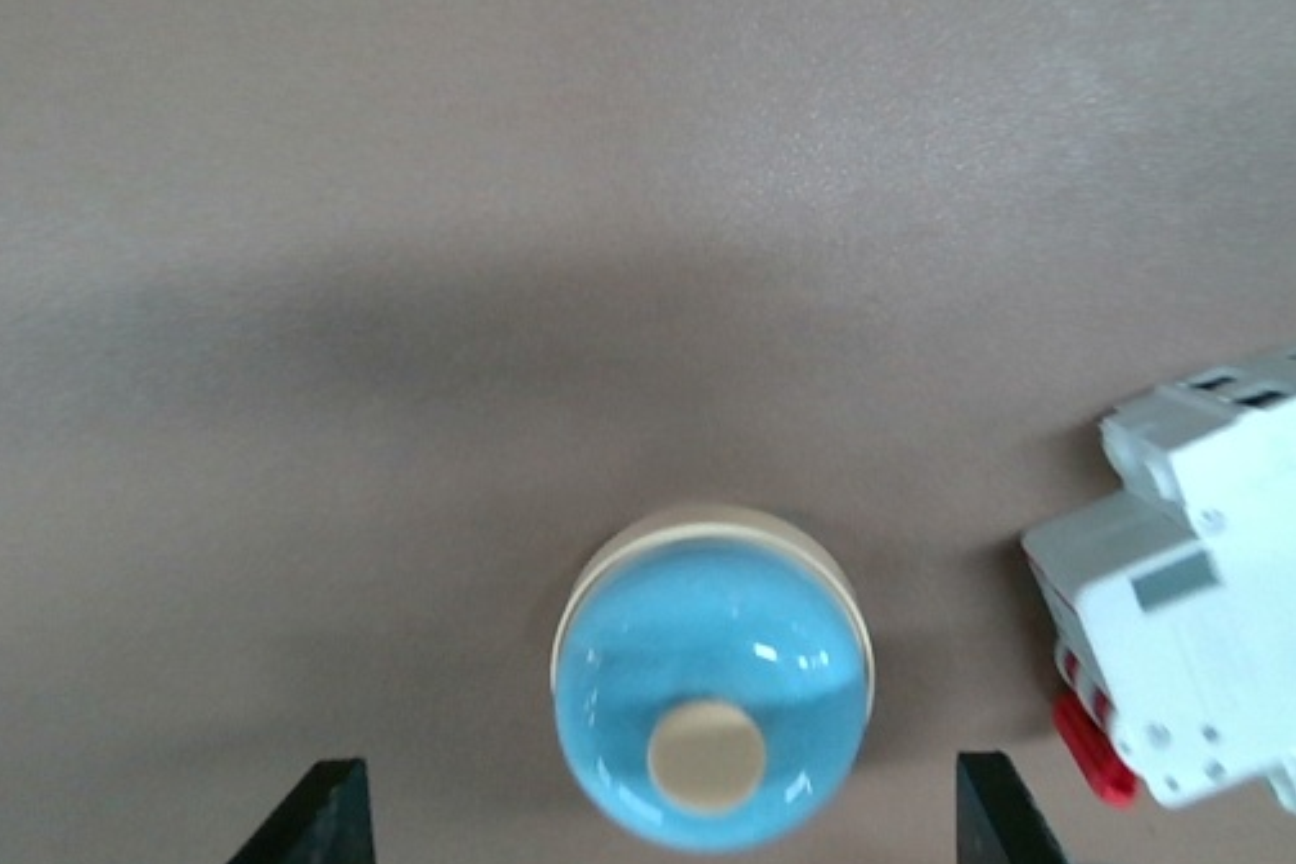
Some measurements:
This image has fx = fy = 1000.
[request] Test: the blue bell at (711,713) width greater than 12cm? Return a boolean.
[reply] false
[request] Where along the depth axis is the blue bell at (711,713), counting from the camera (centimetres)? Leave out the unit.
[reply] 16.7
